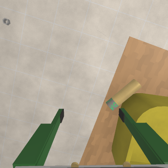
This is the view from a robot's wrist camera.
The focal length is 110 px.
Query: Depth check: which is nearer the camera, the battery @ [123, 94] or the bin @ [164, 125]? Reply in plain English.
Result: In the comparison between the battery @ [123, 94] and the bin @ [164, 125], the closer to the camera is the battery.
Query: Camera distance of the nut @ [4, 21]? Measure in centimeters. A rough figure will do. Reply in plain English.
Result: From where the picture was taken, the nut @ [4, 21] is about 19 centimeters away.
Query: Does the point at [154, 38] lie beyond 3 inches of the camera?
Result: yes
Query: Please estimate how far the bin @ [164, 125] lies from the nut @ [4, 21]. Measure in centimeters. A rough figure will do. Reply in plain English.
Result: The direct distance between the bin @ [164, 125] and the nut @ [4, 21] works out to 37 centimeters.
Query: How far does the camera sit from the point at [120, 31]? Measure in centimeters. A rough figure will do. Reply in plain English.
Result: The point at [120, 31] sits 19 centimeters from the camera.
